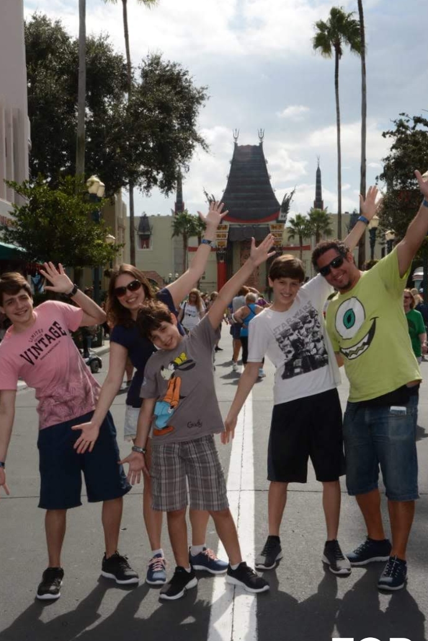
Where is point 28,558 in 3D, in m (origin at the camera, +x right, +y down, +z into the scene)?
(-1.16, 1.50, 4.86)

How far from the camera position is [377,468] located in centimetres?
448

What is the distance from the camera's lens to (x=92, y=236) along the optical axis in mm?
20614

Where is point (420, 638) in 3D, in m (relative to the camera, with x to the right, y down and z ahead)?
(0.94, 1.46, 3.56)

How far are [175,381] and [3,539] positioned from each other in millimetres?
2043

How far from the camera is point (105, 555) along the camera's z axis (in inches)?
178

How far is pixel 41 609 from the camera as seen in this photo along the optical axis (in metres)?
4.07

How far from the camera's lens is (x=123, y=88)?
37.4m

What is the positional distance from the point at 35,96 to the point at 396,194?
17.4m

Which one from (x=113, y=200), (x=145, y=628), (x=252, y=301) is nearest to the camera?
(x=145, y=628)

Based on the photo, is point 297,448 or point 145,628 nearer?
point 145,628

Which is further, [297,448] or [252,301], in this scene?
[252,301]

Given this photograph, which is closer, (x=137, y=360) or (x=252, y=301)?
(x=137, y=360)

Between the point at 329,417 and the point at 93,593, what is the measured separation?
164 centimetres

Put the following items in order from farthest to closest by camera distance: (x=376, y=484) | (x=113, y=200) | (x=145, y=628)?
(x=113, y=200) → (x=376, y=484) → (x=145, y=628)

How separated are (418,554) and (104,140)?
31416mm

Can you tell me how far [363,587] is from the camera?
167 inches

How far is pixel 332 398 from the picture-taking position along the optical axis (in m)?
4.51

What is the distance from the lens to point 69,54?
119ft

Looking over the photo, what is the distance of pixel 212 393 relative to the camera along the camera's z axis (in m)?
4.26

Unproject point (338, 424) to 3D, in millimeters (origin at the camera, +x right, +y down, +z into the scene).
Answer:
(723, 606, 4526)

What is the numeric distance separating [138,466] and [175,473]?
0.23 metres

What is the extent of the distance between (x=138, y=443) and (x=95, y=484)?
36cm
